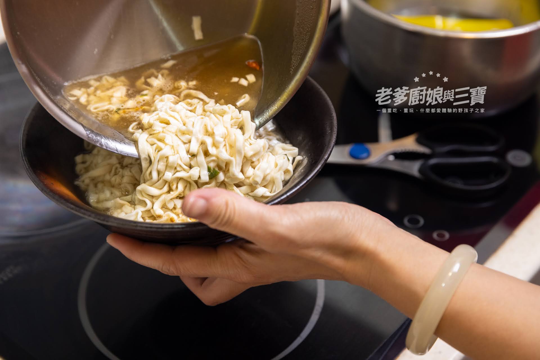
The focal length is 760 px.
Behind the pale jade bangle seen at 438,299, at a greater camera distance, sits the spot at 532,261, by 4 inches.
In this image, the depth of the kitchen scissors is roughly 23 inches.
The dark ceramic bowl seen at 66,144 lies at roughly 19 inches from the camera.
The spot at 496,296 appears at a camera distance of 16 inches.
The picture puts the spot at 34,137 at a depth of 18 inches.
